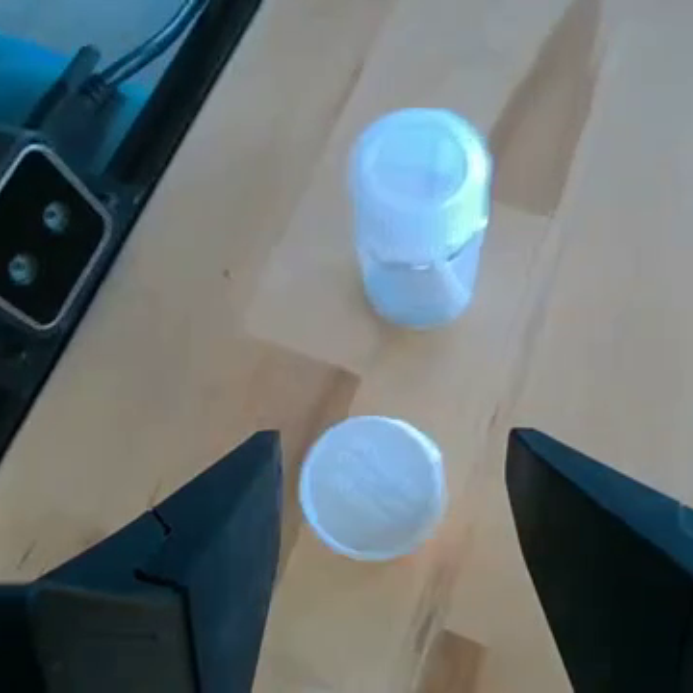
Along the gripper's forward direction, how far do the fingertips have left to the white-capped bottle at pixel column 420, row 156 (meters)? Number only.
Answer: 0.052
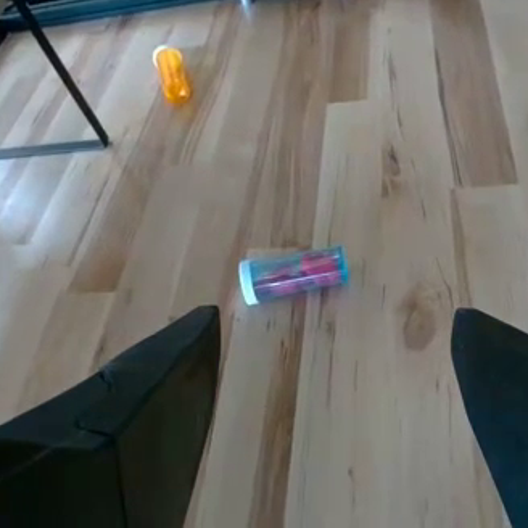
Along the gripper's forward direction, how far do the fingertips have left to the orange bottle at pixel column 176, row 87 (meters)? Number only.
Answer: 0.392
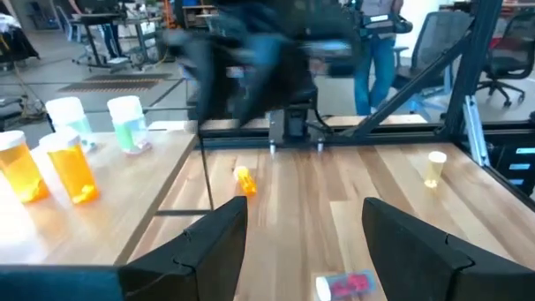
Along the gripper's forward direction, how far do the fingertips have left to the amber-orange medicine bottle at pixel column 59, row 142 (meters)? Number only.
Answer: 0.134
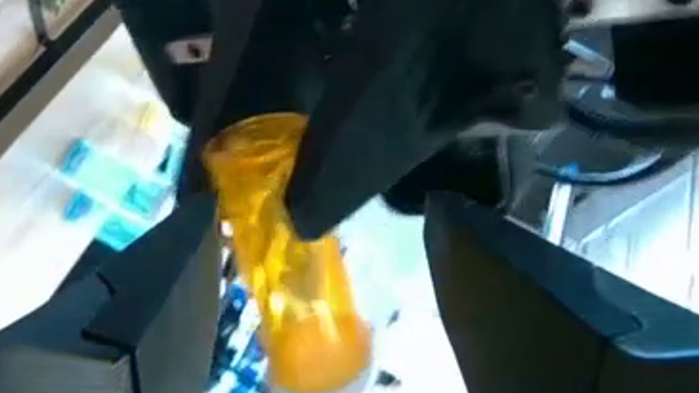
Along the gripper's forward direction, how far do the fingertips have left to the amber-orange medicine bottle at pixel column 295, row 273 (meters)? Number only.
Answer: 0.016
